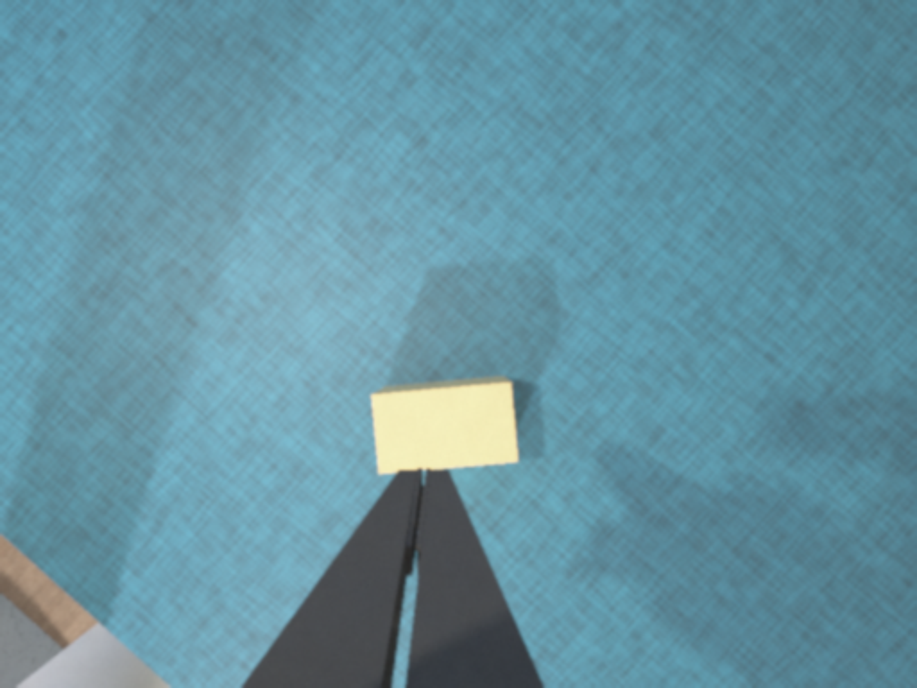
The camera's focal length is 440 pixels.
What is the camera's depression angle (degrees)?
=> about 89°
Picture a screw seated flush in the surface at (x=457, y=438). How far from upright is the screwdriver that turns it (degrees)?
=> about 0°
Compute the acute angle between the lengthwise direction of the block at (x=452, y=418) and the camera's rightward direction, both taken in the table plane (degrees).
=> about 5°
